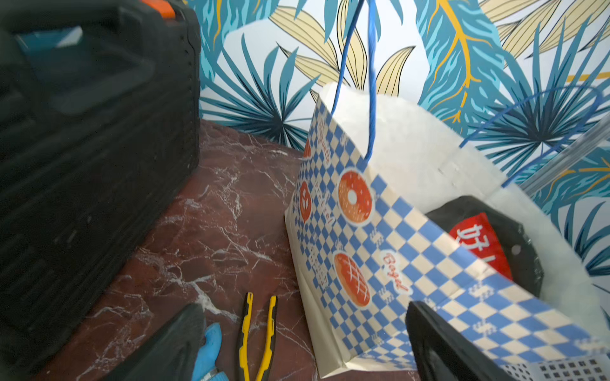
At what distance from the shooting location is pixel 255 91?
0.599 metres

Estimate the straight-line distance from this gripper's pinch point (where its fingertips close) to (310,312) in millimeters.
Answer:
250

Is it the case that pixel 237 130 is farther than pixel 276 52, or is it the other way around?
pixel 237 130

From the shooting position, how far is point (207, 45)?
20.99 inches

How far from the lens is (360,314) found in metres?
0.215

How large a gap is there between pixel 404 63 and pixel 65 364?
0.775m

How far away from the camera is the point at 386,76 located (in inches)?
22.41

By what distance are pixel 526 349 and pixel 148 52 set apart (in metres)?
0.409

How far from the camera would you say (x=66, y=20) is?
0.168 m

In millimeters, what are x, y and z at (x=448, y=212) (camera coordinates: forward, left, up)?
(278, -187, -28)

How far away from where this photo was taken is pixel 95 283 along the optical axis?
251 mm

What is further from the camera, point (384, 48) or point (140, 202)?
point (384, 48)

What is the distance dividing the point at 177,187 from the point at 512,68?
0.842m

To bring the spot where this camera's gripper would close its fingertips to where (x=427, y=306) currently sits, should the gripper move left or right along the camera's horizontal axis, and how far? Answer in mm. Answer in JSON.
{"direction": "right", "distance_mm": 50}

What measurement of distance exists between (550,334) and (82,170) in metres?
0.366

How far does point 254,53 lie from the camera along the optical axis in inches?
21.30

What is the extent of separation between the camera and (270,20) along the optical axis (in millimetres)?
499

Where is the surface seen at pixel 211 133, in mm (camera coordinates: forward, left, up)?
(586, 255, 144)

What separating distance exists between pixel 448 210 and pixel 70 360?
0.473 metres

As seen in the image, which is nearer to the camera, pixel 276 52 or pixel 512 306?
pixel 512 306

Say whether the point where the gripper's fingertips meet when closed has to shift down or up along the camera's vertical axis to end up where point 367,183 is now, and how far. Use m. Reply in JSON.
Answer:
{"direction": "up", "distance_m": 0.055}

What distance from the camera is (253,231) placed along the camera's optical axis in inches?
16.48

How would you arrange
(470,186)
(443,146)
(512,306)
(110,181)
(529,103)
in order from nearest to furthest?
(512,306) < (110,181) < (470,186) < (443,146) < (529,103)

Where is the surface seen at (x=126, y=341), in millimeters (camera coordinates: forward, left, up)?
(258, 216, -172)

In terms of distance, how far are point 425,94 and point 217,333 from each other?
695mm

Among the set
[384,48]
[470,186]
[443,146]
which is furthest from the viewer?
[384,48]

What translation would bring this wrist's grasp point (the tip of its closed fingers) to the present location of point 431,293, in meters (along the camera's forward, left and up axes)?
(0.063, -0.094, -0.022)
